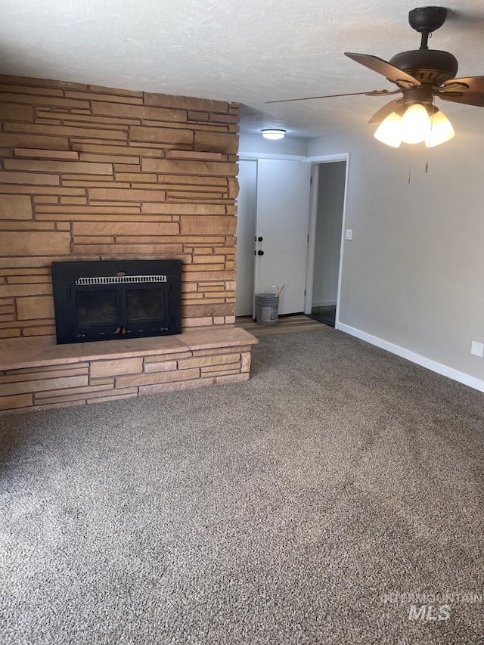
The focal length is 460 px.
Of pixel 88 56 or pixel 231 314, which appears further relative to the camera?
pixel 231 314

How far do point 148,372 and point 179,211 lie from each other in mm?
1369

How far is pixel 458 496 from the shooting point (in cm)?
244

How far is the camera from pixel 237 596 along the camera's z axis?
1785 millimetres

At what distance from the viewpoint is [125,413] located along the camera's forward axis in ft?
10.8

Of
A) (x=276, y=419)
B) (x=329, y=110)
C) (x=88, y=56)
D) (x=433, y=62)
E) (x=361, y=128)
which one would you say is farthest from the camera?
(x=361, y=128)

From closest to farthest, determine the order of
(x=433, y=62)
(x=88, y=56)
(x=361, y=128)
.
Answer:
(x=433, y=62) < (x=88, y=56) < (x=361, y=128)

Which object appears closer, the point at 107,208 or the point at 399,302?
the point at 107,208

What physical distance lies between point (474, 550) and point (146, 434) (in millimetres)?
1942

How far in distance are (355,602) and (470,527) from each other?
0.79 m

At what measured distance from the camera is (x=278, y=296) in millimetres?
5957

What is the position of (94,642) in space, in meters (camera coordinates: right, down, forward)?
(-0.51, 1.10, 1.59)

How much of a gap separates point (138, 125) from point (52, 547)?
300 centimetres

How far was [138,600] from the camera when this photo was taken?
5.78ft

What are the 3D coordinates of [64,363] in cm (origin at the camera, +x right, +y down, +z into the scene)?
(-127, 29, 331)

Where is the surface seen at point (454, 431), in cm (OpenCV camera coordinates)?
(145, 74, 316)

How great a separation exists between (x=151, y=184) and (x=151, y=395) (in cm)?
170

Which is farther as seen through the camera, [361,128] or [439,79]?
[361,128]

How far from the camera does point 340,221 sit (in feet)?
21.1

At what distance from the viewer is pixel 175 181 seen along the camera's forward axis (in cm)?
382

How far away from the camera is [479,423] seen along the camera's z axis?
3.29 meters

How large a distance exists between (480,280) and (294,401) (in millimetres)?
1822

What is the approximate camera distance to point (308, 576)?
1894 mm
